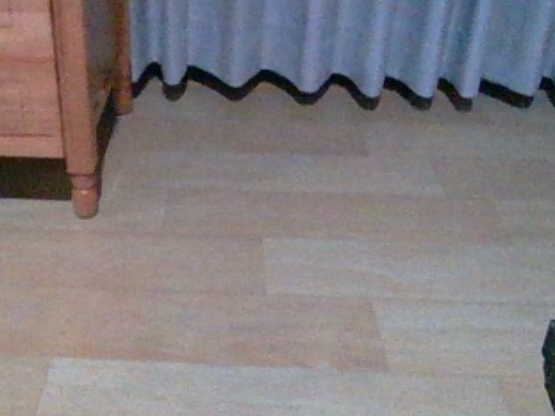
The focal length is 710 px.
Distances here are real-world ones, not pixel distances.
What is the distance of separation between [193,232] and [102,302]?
0.622 feet

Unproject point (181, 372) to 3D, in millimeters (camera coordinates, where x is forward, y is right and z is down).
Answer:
(805, -110, 186)

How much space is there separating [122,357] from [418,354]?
34.5cm

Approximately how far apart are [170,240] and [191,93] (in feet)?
1.667

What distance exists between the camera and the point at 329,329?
885 millimetres

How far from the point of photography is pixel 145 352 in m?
0.825

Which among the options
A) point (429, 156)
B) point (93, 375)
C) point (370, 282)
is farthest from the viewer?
point (429, 156)

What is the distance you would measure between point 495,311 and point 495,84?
0.695 m

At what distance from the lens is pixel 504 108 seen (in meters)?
1.439

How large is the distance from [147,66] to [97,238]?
0.491 m

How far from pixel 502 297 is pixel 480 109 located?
1.878 feet

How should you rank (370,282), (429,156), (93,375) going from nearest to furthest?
1. (93,375)
2. (370,282)
3. (429,156)

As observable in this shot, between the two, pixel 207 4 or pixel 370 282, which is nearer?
pixel 370 282

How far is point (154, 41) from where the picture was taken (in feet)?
4.342

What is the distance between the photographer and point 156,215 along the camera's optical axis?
1.064 meters

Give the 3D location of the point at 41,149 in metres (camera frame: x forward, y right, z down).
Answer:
(0.932, -0.319, -0.080)

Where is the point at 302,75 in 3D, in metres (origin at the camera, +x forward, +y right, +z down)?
(1.365, 0.045, -0.252)

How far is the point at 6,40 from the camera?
850mm

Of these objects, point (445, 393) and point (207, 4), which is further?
point (207, 4)

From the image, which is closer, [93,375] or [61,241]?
[93,375]

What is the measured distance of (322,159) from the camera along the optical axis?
4.046ft

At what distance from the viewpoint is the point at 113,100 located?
4.357ft

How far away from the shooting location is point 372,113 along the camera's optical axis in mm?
1390
